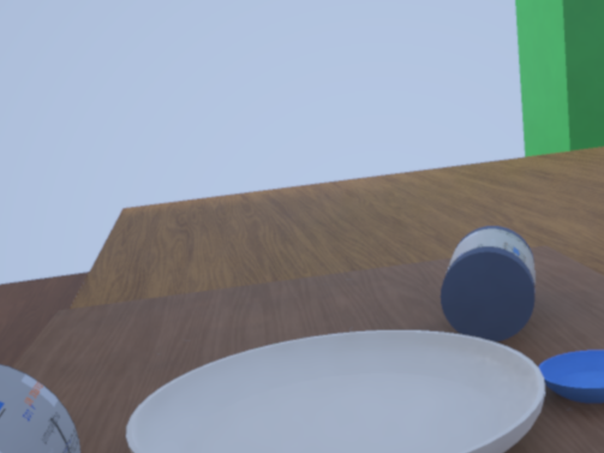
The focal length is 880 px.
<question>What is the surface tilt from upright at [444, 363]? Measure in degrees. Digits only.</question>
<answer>59</answer>
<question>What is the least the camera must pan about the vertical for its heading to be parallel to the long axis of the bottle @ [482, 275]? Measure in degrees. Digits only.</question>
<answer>16</answer>
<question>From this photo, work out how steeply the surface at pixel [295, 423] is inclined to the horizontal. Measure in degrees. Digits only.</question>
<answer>0</answer>
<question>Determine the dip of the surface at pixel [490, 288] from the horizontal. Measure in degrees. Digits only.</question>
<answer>90</answer>
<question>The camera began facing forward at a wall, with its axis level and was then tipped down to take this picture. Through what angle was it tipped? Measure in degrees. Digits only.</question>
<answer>9</answer>
